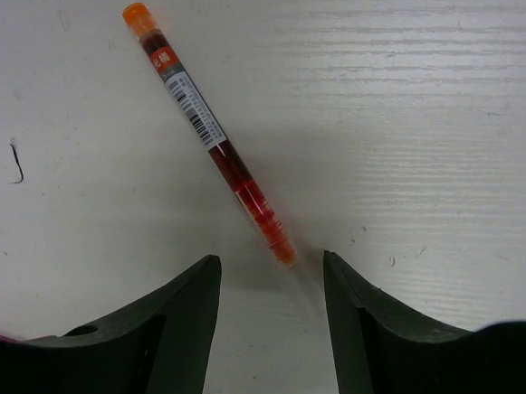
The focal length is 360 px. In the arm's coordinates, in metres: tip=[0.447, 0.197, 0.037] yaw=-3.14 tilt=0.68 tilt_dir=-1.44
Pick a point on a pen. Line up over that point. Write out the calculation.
Pen: at (168, 67)
Spot straight below the gripper: (273, 258)
Offset right in the picture: about -0.037 m
Offset up in the picture: about 0.077 m
Picture right, in the arm's axes = (cos(yaw), sin(yaw)) = (cos(-3.14), sin(-3.14)) = (-1.000, -0.002)
Picture up, in the arm's axes = (-sin(yaw), cos(yaw)) = (0.002, -1.000)
Move = offset right * picture right + offset up * picture up = -0.037 * (-1.000, -0.002) + 0.077 * (0.002, -1.000) = (0.037, -0.077) m
Target = tip + move = (0.447, 0.197) + (0.037, -0.077) = (0.484, 0.120) m
Length of the move = sqrt(0.037^2 + (-0.077)^2) = 0.085 m
Lined up before the move (within 0.02 m)? 0.085 >= 0.02, so no
